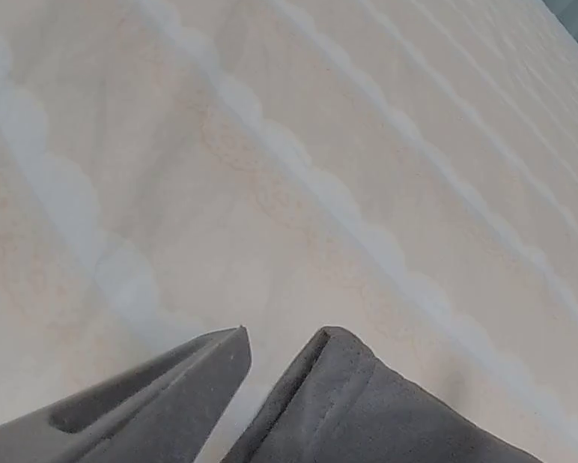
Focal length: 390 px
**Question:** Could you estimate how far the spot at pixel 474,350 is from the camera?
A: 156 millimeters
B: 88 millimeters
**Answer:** A

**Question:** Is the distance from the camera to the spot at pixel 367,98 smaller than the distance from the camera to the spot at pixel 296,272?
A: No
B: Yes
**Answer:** A

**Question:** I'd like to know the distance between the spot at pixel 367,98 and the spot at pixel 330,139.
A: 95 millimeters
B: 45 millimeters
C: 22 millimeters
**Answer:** B

